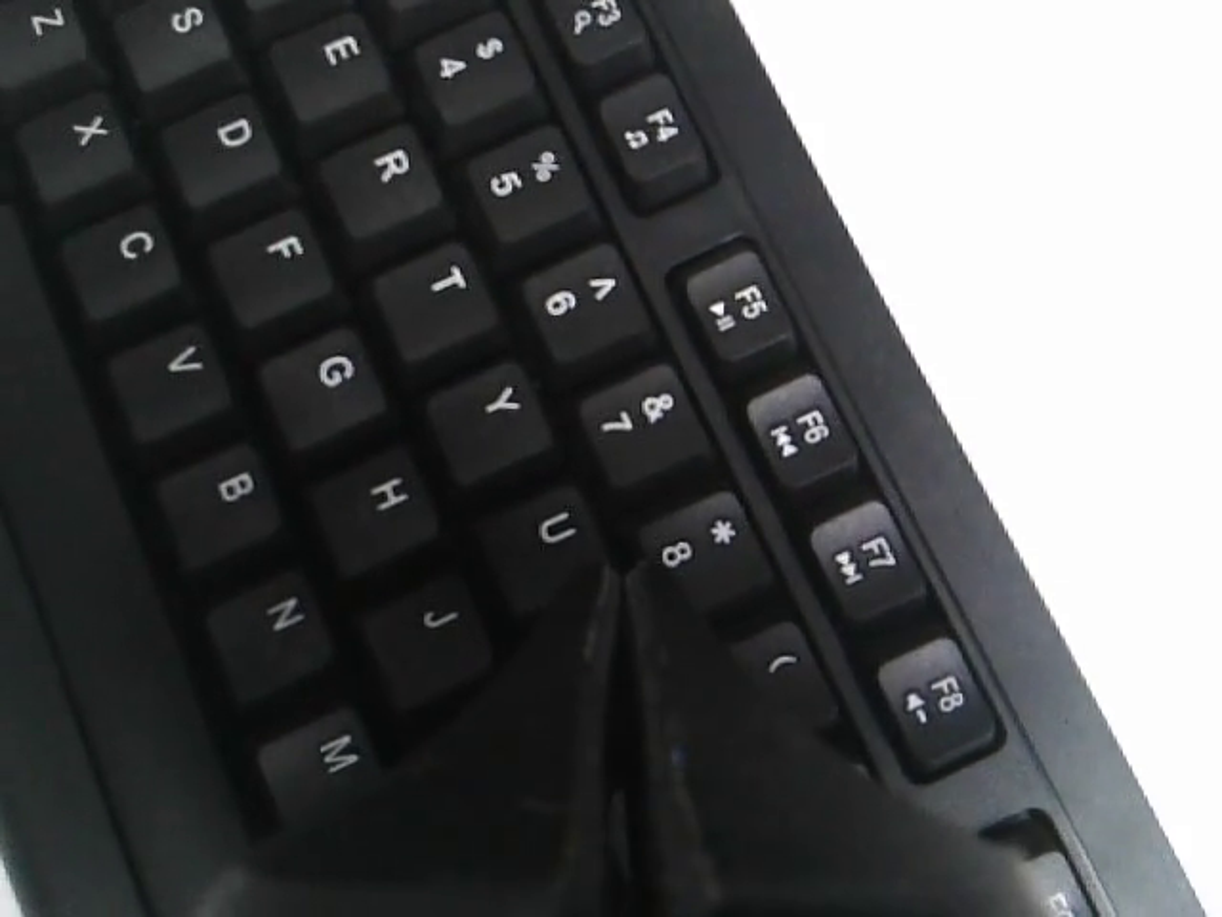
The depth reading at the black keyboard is 13.2cm.
